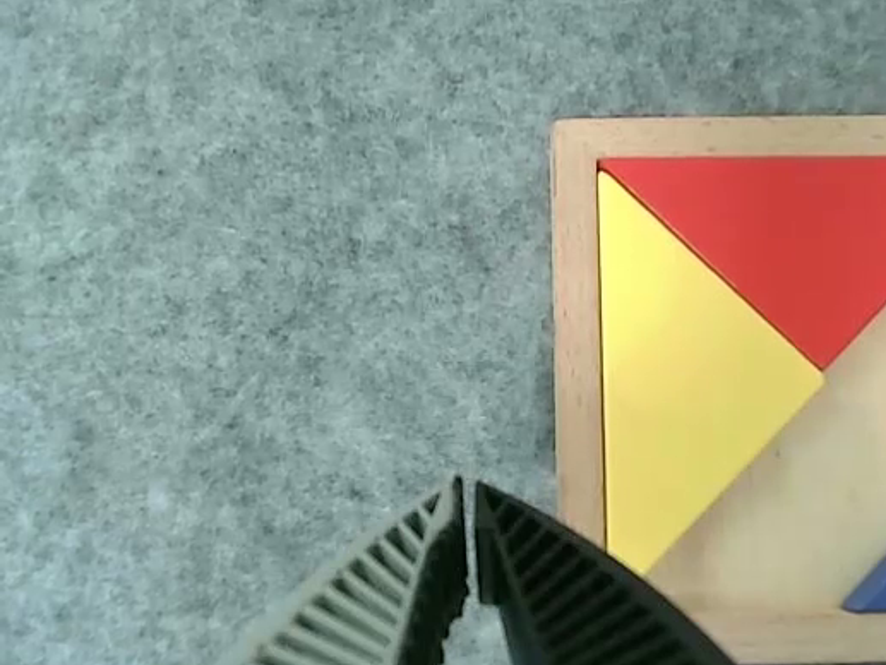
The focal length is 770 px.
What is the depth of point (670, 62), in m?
0.19
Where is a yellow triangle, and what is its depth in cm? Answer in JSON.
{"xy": [703, 381], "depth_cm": 16.9}
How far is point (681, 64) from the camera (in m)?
0.19
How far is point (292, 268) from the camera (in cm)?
18.1
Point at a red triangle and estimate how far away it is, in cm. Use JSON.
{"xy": [816, 239], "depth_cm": 17.2}
